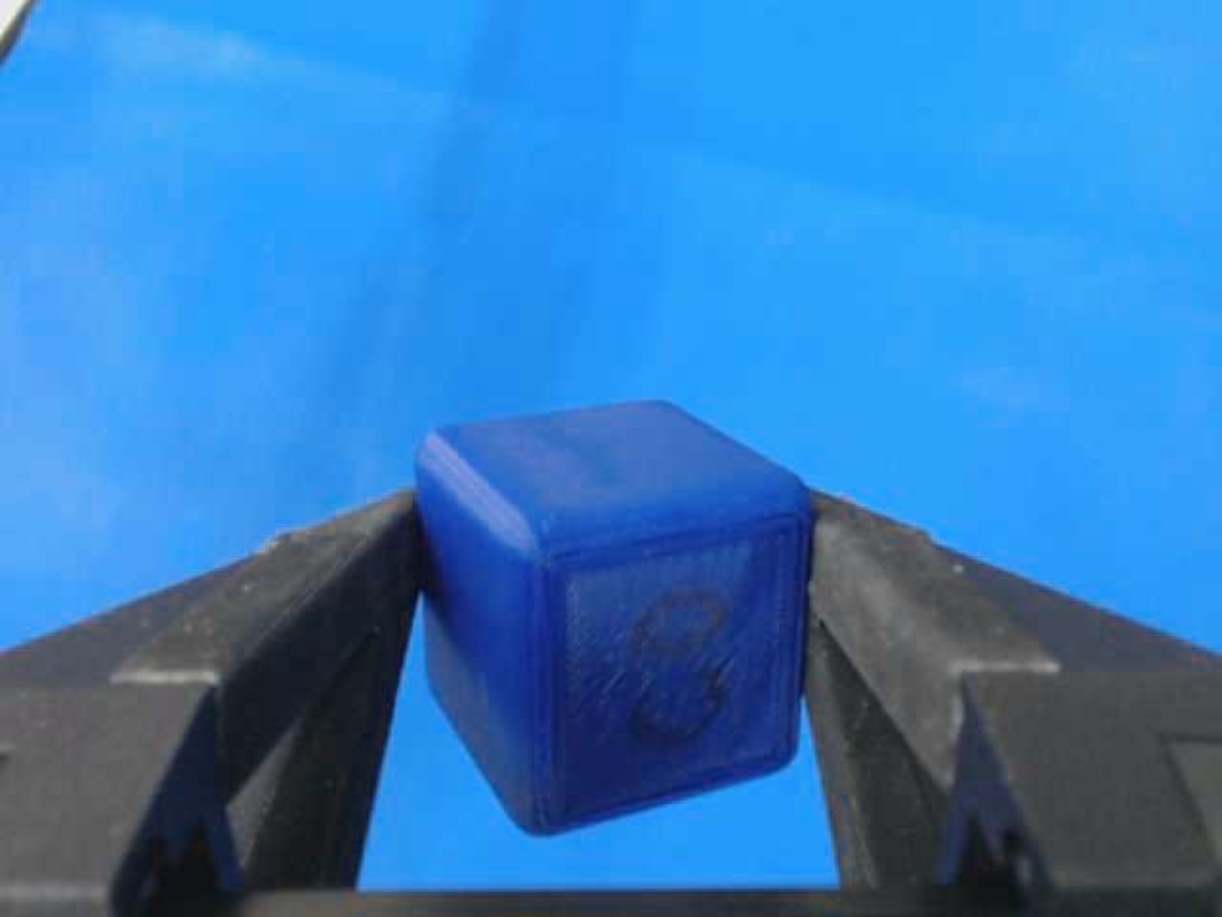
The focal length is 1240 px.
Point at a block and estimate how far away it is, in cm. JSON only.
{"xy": [615, 612], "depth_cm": 13.0}
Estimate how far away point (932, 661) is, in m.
0.10
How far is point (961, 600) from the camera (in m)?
0.11
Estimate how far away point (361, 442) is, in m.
0.36
